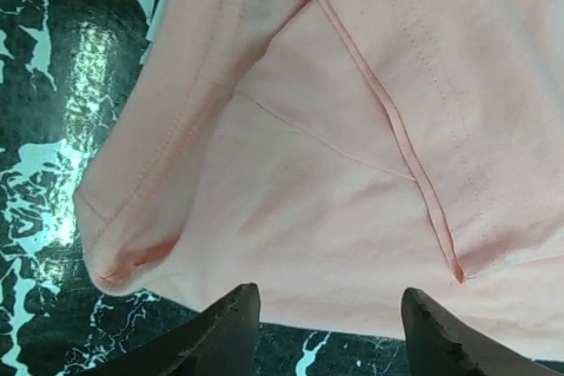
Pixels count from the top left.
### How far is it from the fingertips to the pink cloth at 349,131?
About 9.0cm

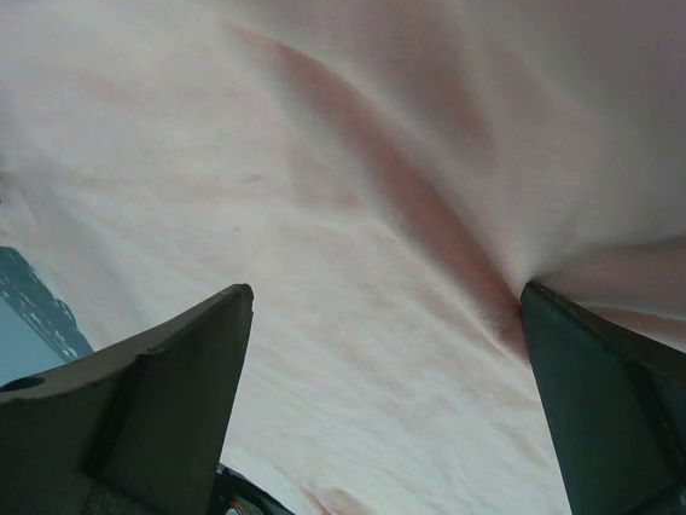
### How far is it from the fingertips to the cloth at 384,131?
About 4.9cm

